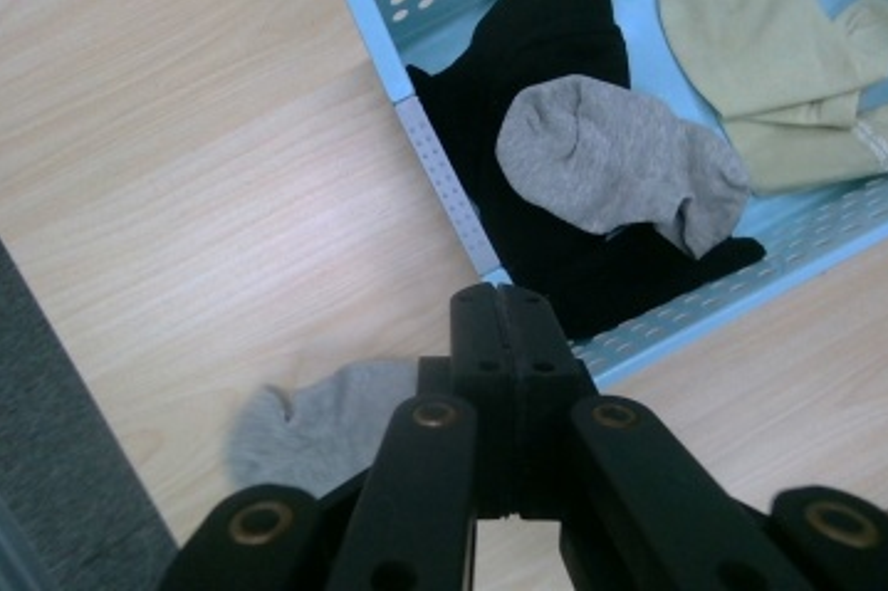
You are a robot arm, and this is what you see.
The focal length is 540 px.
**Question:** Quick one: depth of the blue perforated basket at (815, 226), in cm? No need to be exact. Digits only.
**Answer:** 27

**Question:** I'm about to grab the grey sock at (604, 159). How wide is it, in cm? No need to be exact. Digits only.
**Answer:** 8

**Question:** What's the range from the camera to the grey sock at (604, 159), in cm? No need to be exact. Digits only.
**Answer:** 28

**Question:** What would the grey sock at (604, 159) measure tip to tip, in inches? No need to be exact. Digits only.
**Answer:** 5

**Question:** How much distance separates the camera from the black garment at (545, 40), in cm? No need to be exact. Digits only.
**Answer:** 28

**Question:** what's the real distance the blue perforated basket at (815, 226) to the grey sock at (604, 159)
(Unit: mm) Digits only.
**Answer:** 112

